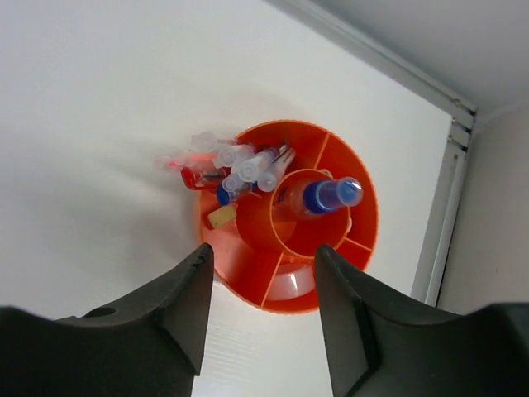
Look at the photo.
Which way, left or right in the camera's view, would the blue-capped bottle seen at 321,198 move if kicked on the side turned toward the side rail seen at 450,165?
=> left
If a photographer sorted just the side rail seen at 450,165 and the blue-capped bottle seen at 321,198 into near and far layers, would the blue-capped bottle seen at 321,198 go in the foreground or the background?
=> the foreground
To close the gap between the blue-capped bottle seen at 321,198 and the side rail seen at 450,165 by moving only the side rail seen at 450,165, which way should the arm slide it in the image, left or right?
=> left
